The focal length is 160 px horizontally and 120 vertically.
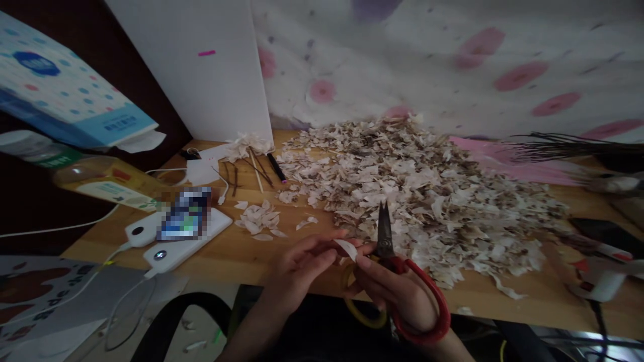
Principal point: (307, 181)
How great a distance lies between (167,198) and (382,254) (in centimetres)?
43.3

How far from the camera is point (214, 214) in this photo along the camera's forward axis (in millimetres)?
348

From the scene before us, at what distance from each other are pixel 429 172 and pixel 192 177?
615mm

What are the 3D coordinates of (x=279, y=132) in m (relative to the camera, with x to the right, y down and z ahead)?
(-0.104, -0.239, 0.585)

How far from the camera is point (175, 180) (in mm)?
430

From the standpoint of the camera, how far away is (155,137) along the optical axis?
0.358m

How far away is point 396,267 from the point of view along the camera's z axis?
17.9 cm

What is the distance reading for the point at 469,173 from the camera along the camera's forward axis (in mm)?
422

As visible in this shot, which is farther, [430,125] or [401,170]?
[430,125]

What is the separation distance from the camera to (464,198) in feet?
1.139

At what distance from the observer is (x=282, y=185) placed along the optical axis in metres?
0.412

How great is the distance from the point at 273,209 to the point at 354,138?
381 mm

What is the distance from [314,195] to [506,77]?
584 mm

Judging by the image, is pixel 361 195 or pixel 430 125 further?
pixel 430 125

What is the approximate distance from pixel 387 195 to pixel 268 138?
0.370 meters

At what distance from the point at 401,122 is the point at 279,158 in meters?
0.408

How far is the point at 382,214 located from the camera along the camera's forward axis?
8.19 inches

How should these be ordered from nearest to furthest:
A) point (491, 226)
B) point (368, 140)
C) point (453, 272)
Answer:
point (453, 272), point (491, 226), point (368, 140)

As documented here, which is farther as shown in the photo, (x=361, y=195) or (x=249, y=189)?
(x=249, y=189)

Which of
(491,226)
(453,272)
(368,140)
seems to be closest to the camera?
(453,272)

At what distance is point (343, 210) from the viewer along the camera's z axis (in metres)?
0.340

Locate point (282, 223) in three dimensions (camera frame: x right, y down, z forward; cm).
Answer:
(-5.6, 12.2, 34.7)

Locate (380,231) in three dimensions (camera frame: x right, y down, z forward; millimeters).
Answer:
(93, 83, 201)
